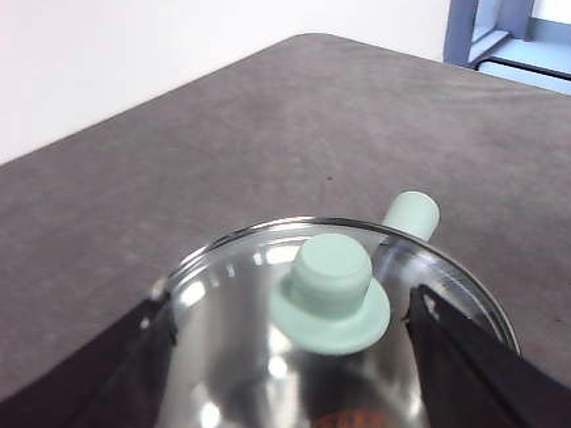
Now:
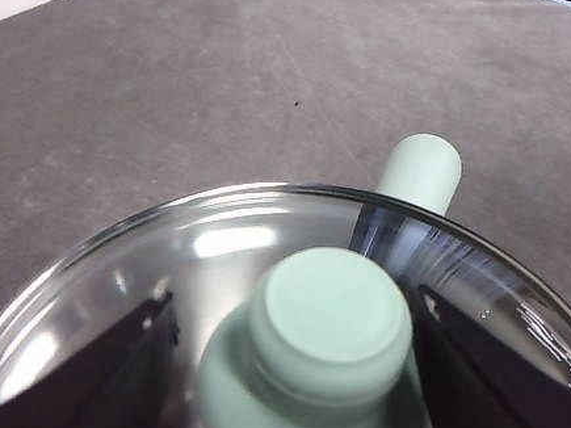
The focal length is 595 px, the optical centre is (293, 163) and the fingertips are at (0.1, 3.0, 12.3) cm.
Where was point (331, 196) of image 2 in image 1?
[345, 225]
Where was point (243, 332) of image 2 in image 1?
[291, 281]
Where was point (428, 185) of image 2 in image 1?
[414, 226]
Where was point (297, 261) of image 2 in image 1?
[317, 238]
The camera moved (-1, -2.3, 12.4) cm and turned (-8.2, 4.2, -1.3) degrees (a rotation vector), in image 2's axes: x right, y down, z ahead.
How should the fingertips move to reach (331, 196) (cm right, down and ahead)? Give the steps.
In image 1: (345, 225)
Lens distortion: small
Corrected for the turn = (345, 225) rotated by (8.2, -4.2, 1.3) degrees = (301, 140)
Parallax in y = 140 - 196 = -56 px
Pixels from centre = 140 - 163 = -23 px
Depth = (focal length · move down - pixels from centre · move ahead) / parallax = (595 · (-2.3) - (-23) · 12.4) / (-56) = (-1368.5 - (-285.2)) / (-56) = -1083.3 / (-56) = 19.3 cm
Right of the camera = (x - centre x) · depth / focal length = (331 - 293) · 19.3 / 595 = 1.2 cm
Down from the camera = (y - centre y) · depth / focal length = (196 - 163) · 19.3 / 595 = 1.1 cm
Offset = (right, down, depth) - fingertips = (1.2, 1.1, 19.3) - (0.1, 3.0, 12.3) = (1.1, -1.9, 7.0) cm
Between the fingers? no
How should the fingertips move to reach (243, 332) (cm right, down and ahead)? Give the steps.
In image 1: (291, 281)
Lens distortion: small
Corrected for the turn = (291, 281) rotated by (8.2, -4.2, 1.3) degrees = (246, 194)
Parallax in y = 194 - 332 = -138 px
Pixels from centre = 194 - 163 = 31 px
Depth = (focal length · move down - pixels from centre · move ahead) / parallax = (595 · (-2.3) - 31 · 12.4) / (-138) = (-1368.5 - 384.4) / (-138) = -1752.9 / (-138) = 12.7 cm
Right of the camera = (x - centre x) · depth / focal length = (243 - 293) · 12.7 / 595 = -1.1 cm
Down from the camera = (y - centre y) · depth / focal length = (332 - 163) · 12.7 / 595 = 3.6 cm
Offset = (right, down, depth) - fingertips = (-1.1, 3.6, 12.7) - (0.1, 3.0, 12.3) = (-1.2, 0.6, 0.4) cm
Between the fingers? yes
